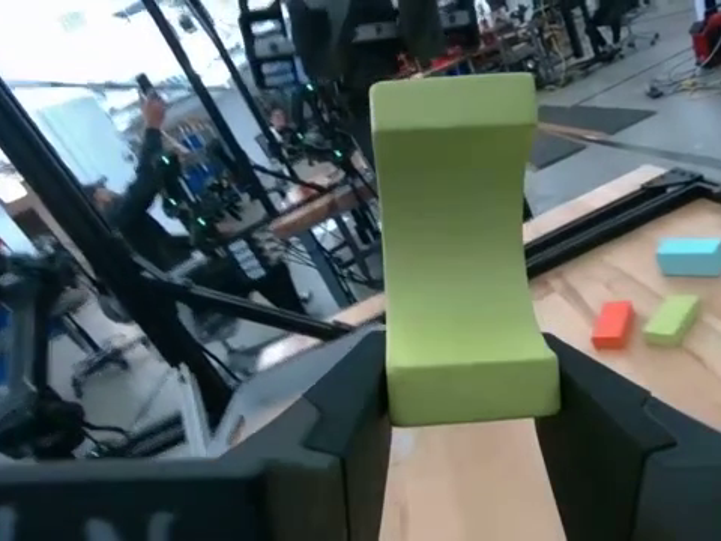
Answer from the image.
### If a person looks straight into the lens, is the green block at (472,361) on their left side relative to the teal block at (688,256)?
No

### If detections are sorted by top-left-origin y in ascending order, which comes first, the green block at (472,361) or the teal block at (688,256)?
The teal block

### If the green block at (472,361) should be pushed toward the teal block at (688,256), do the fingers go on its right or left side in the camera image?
Left

